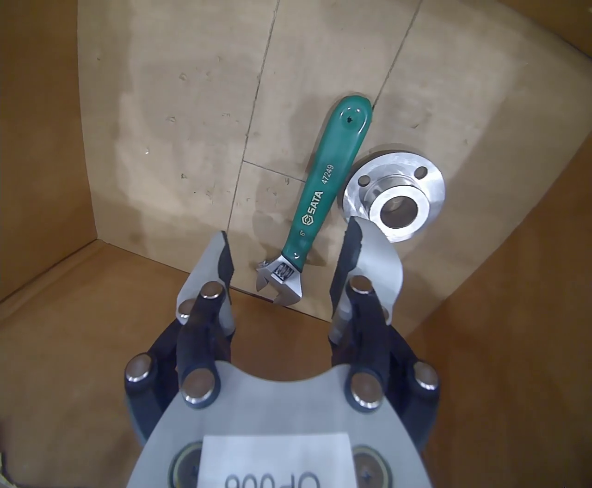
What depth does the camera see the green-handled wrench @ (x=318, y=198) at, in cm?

I'd say 13.3 cm.

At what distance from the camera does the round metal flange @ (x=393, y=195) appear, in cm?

Its depth is about 11.4 cm.

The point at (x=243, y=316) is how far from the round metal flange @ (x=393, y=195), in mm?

Approximately 138 mm.

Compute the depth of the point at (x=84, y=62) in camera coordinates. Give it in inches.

The camera is 4.9 in from the point at (x=84, y=62).

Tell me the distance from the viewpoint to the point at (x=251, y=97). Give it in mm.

I'd say 119 mm.

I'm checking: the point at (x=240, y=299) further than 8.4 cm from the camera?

yes

